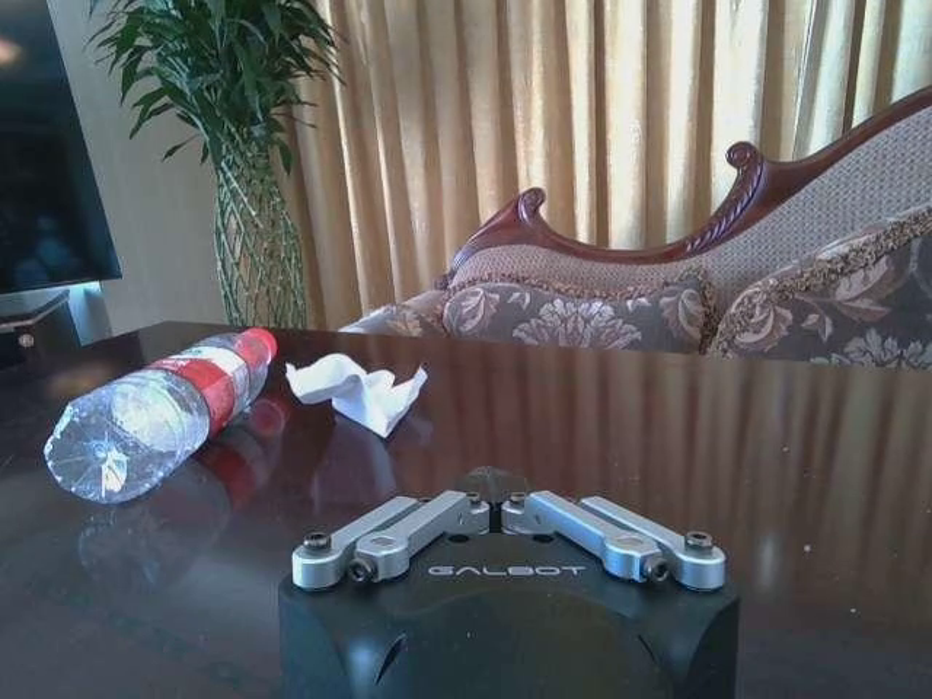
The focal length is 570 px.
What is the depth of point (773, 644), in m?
0.189
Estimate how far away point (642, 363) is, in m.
0.458
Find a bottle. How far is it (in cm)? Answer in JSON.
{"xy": [153, 414], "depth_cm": 30.9}
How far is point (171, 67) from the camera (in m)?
1.804
